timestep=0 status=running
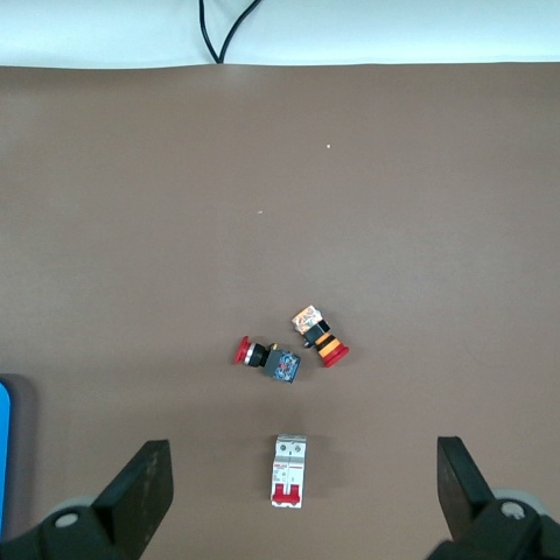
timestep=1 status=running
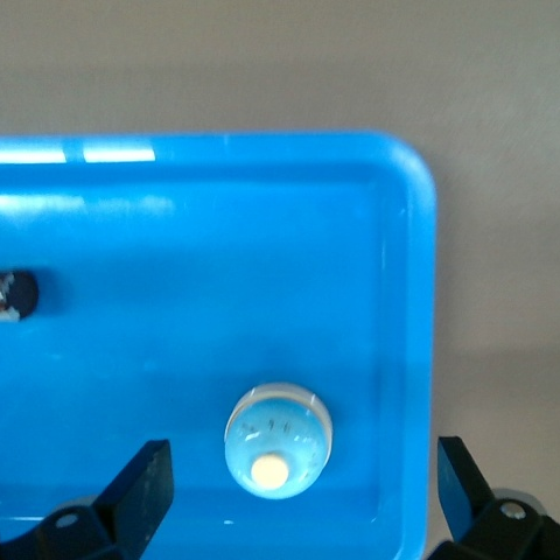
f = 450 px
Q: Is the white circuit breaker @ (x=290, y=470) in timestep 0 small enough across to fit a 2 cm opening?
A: No
